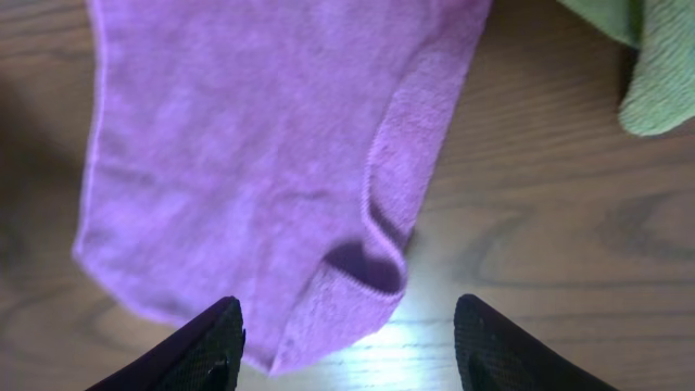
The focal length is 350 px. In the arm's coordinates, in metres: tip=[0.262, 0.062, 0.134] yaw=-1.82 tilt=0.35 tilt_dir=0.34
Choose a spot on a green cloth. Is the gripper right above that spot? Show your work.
Green cloth: pixel (649, 25)
Going straight down, the gripper lands at: (386, 219)
Error right in the image ≈ 0.122 m
Error up in the image ≈ 0.102 m
Image right, in the arm's axes = (cos(yaw), sin(yaw)) = (cos(-1.82), sin(-1.82)) = (-0.247, -0.969)
Image up, in the arm's axes = (-sin(yaw), cos(yaw)) = (0.969, -0.247)
Move = error right × image right + error up × image up = 0.122 × (-0.247, -0.969) + 0.102 × (0.969, -0.247) = (0.069, -0.143) m
Goal = tip + move = (0.262, 0.062) + (0.069, -0.143) = (0.331, -0.081) m
Distance to move = √(0.069² + (-0.143)²) = 0.159 m
Lined up (within 0.02 m)? 0.159 ≥ 0.02, so no
